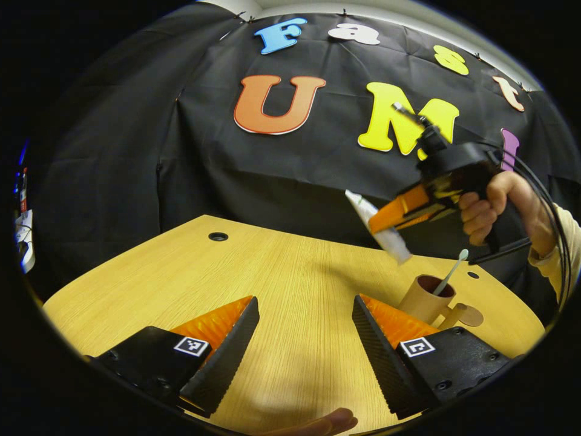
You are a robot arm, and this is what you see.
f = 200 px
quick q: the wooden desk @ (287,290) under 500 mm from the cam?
Yes.
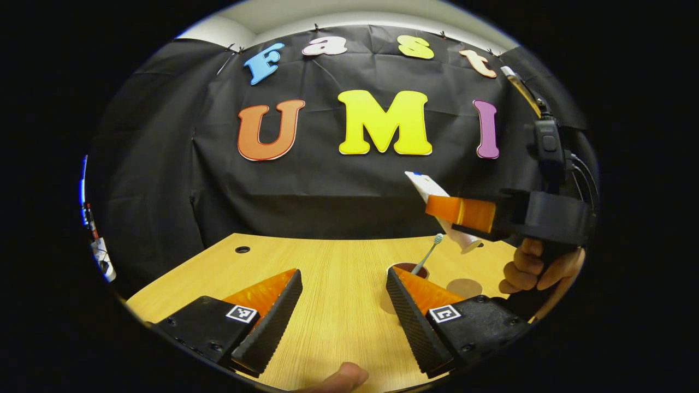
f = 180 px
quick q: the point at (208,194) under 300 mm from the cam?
No.
